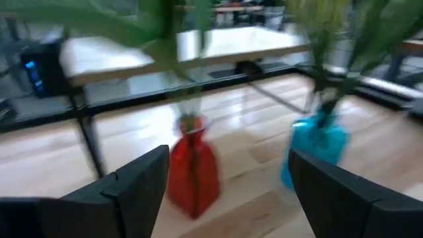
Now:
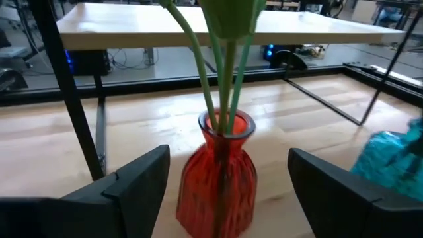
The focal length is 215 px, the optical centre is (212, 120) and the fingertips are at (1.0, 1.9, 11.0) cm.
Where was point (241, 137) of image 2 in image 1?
[200, 131]
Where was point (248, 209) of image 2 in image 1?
[215, 182]
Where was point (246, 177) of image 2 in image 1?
[208, 160]
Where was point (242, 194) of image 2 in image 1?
[209, 171]
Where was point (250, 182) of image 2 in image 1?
[213, 163]
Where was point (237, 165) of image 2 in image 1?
[201, 151]
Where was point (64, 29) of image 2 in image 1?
[69, 72]
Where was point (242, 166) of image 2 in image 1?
[205, 151]
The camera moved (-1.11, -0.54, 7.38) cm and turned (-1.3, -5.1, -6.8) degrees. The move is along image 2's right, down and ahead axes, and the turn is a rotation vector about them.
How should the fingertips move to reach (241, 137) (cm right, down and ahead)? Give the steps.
Same point in image 1: (200, 131)
Lens distortion: small
With the camera's turn undone = (200, 131) rotated by (1.3, 5.1, 6.8) degrees = (218, 126)
Parallax in x = 218 - 241 = -23 px
Pixels from centre = 218 - 212 = 6 px
Depth = (focal length × move right - pixels from centre × move ahead) / parallax = (215 × (-1.11) - 6 × 7.38) / (-23) = (-238.65 - 44.28) / (-23) = -282.93 / (-23) = 12.3 cm
Right of the camera = (x - centre x) × depth / focal length = (241 - 212) × 12.3 / 215 = 1.7 cm
Down from the camera = (y - centre y) × depth / focal length = (137 - 120) × 12.3 / 215 = 1.0 cm
Offset = (right, down, depth) - fingertips = (1.7, 1.0, 12.3) - (1.0, 1.9, 11.0) = (0.7, -0.9, 1.3) cm
Is that point where the fingertips would close? no
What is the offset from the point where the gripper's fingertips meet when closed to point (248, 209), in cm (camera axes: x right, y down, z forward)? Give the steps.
Same point in image 1: (215, 182)
Lens distortion: small
With the camera's turn undone = (215, 182) rotated by (1.3, 5.1, 6.8) degrees = (227, 178)
Parallax in y = 178 - 209 = -31 px
Pixels from centre = 178 - 120 = 58 px
Depth = (focal length × move down - pixels from centre × move ahead) / parallax = (215 × (-0.54) - 58 × 7.38) / (-31) = (-116.1 - 428.04) / (-31) = -544.14 / (-31) = 17.6 cm
Right of the camera = (x - centre x) × depth / focal length = (248 - 212) × 17.6 / 215 = 2.9 cm
Down from the camera = (y - centre y) × depth / focal length = (209 - 120) × 17.6 / 215 = 7.3 cm
Offset = (right, down, depth) - fingertips = (2.9, 7.3, 17.6) - (1.0, 1.9, 11.0) = (1.9, 5.4, 6.6) cm
Is that point where the fingertips would close? no
